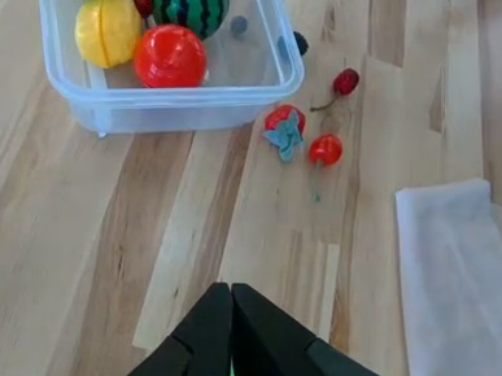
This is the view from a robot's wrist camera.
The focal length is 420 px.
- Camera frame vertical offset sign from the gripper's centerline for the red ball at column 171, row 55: up
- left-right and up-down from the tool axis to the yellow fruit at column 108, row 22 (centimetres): left: 7.7, then up: 9.5
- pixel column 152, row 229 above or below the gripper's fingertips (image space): above
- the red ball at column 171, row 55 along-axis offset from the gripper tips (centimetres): 23.1
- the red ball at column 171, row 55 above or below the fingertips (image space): above
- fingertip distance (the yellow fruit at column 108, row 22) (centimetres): 27.0
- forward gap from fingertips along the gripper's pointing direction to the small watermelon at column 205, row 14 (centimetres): 26.0
